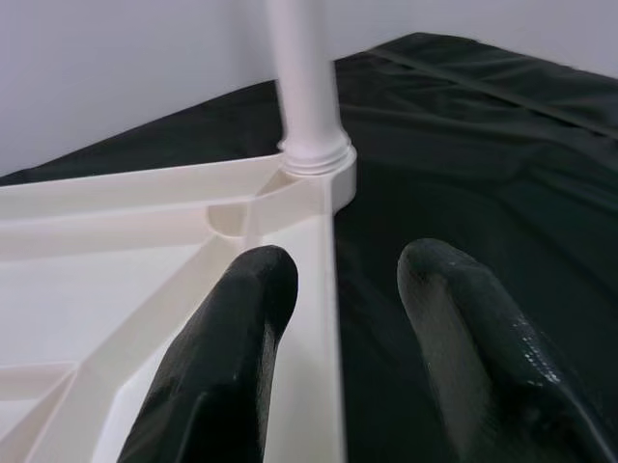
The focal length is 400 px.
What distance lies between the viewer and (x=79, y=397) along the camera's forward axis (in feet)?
0.558

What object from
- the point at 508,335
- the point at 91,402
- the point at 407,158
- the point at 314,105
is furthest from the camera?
the point at 407,158

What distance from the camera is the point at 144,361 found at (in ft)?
0.605

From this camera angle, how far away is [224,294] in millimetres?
72

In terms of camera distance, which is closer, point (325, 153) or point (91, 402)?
point (91, 402)

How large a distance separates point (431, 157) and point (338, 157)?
103 millimetres

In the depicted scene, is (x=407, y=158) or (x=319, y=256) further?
(x=407, y=158)

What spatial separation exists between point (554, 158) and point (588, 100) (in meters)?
0.113

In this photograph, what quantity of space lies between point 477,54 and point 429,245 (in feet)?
1.527

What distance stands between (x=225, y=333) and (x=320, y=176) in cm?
18.6

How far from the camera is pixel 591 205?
0.823 ft

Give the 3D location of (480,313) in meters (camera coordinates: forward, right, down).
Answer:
(0.064, 0.028, 0.014)

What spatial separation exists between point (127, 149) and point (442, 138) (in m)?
0.269

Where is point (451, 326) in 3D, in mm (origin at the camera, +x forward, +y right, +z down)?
(70, 25, 18)

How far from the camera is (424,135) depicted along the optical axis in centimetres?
34.0

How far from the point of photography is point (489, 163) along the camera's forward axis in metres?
0.297

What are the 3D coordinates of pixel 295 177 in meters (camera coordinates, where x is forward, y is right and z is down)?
(0.246, -0.009, -0.032)

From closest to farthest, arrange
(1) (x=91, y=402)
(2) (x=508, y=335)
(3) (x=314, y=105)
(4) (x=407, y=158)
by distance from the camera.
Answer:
(2) (x=508, y=335) < (1) (x=91, y=402) < (3) (x=314, y=105) < (4) (x=407, y=158)

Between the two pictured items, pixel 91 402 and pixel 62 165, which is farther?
pixel 62 165

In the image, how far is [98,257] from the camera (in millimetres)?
245

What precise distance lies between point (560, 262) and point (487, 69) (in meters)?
0.297

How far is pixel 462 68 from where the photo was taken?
0.441 metres

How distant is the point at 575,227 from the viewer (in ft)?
0.784
